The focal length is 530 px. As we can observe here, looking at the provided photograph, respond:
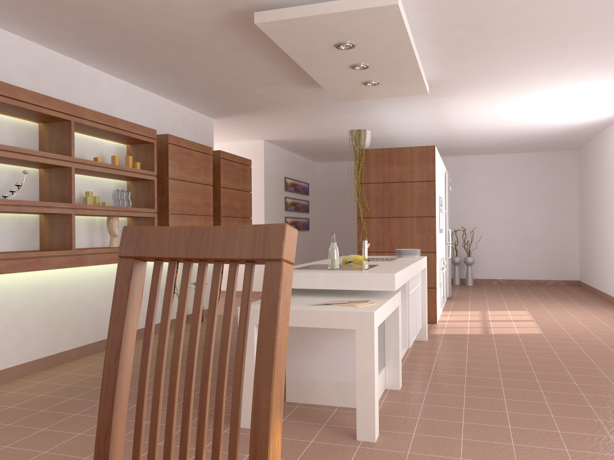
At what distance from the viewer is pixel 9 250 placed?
146 inches

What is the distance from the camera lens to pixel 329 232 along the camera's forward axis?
11193 mm

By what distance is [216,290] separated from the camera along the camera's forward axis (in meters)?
0.84

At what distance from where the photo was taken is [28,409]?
3172mm

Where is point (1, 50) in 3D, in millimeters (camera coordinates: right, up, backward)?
(-2151, 1265, -3745)

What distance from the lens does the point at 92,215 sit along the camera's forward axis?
4.37 metres

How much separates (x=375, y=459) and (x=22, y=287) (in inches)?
113

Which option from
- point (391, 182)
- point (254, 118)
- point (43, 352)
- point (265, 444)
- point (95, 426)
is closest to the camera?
point (265, 444)

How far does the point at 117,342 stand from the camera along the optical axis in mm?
888

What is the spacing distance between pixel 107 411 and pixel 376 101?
18.0 ft

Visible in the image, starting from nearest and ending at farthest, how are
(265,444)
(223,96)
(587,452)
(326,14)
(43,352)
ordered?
(265,444) < (587,452) < (326,14) < (43,352) < (223,96)

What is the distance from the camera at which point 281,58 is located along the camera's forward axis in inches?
176

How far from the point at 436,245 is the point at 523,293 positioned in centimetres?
352

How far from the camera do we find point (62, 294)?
427 centimetres

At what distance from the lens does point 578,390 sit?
3.45m

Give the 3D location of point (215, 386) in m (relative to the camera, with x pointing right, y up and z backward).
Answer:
(-0.62, -1.06, -3.62)

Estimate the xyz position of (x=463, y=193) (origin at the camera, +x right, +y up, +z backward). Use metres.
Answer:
(3.05, 0.71, -10.39)

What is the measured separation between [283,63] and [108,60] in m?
1.47

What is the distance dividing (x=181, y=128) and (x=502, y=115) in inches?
157

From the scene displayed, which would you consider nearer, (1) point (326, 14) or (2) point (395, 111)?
(1) point (326, 14)

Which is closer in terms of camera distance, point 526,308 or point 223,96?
point 223,96

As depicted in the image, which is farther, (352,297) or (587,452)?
(352,297)

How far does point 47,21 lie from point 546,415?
402 centimetres
